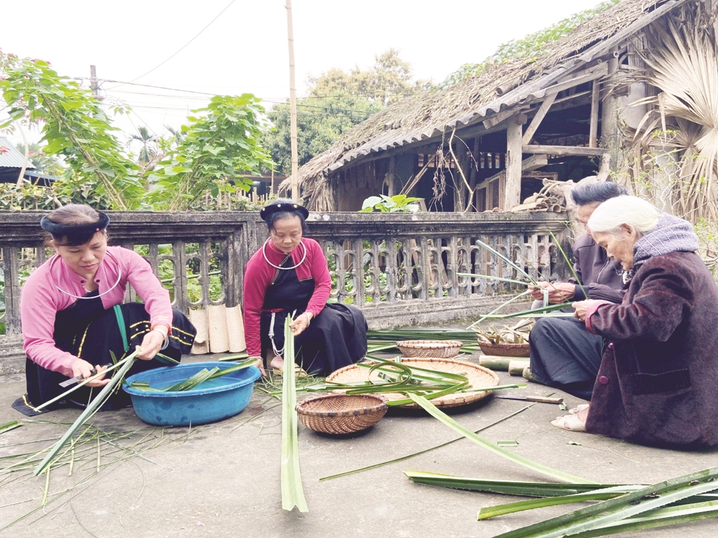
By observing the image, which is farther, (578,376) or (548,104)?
(548,104)

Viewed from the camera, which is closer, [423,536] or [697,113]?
[423,536]

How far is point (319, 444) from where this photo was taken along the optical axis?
8.87ft

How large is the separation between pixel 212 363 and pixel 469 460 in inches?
63.1

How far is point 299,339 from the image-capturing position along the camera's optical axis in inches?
151

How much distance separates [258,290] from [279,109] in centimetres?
2183

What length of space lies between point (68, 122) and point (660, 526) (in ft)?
18.7

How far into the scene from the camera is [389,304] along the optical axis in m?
5.32

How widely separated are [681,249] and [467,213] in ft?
10.9

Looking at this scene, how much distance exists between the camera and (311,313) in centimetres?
375

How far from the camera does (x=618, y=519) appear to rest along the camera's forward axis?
169cm

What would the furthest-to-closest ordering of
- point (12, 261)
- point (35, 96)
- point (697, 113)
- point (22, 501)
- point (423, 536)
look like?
point (697, 113) > point (35, 96) > point (12, 261) > point (22, 501) > point (423, 536)

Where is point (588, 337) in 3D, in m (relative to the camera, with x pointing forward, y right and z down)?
(3.17, 1.31, 0.39)

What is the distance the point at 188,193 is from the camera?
642 centimetres

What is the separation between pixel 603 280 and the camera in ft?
11.2

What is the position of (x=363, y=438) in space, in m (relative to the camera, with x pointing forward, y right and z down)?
(2.77, 0.02, 0.84)

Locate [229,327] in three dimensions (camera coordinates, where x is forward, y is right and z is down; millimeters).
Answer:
(4616, -1065, 483)

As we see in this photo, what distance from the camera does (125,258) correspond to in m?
3.26

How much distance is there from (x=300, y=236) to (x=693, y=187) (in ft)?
16.9

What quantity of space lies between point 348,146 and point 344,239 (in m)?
5.80

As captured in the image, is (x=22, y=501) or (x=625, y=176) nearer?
(x=22, y=501)

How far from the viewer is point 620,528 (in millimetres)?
1689

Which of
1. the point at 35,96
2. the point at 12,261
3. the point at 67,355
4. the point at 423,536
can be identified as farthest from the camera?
the point at 35,96
